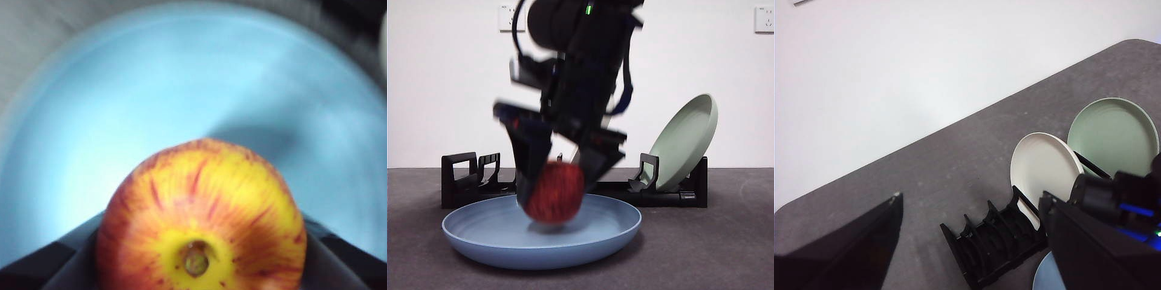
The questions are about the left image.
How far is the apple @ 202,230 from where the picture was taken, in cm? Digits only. 8.6
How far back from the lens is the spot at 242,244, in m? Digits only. 0.086
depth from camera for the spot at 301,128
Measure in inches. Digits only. 6.1
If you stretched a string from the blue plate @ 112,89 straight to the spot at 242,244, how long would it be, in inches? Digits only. 4.4
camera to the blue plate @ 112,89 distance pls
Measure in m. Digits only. 0.166
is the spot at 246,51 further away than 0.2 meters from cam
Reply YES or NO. NO
